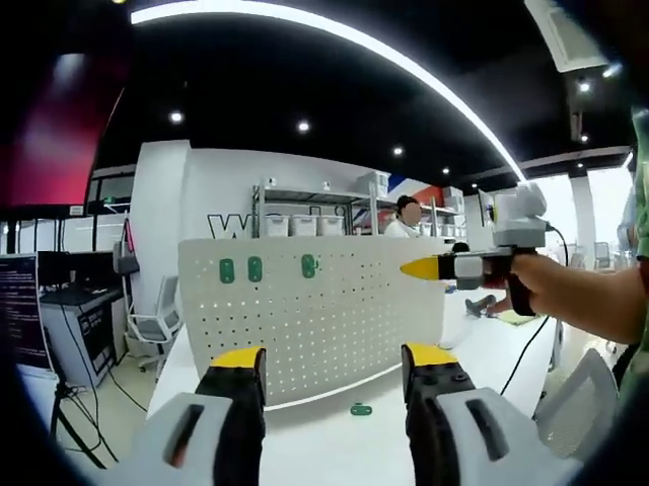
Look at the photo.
How distant is pixel (248, 212) from pixel (289, 196)?
Options: 0.58 m | 0.84 m
-> 0.58 m
how far away is pixel (259, 243) from the camera in this shot
Options: 0.59 m | 0.37 m
-> 0.37 m
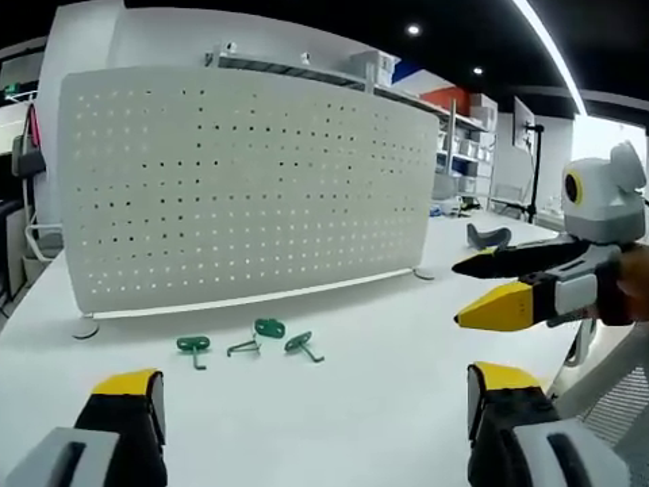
How distant is pixel (473, 133) from pixel (294, 328)?
Options: 5.01 m | 9.63 m
-> 5.01 m
how far away is pixel (323, 198) from the camera in this shot
Options: 0.49 m | 0.21 m | 0.32 m
-> 0.49 m
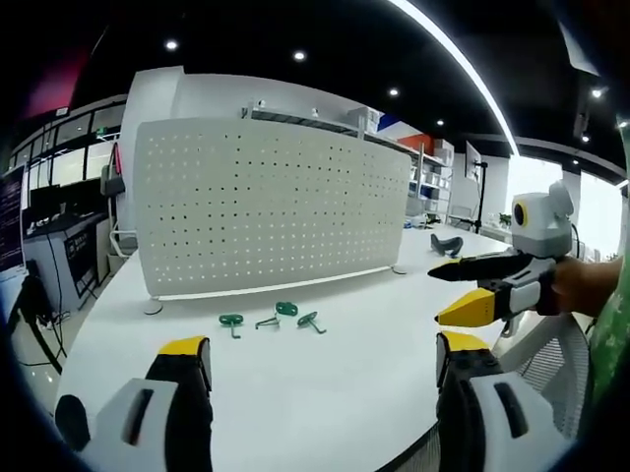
How distant is pixel (400, 371) from pixel (264, 115)?
Options: 4.57 m | 2.56 m | 14.58 m | 8.16 m
-> 2.56 m
how far away is pixel (312, 417) from the camera in this shot
Options: 0.29 m | 0.11 m | 0.18 m
-> 0.18 m
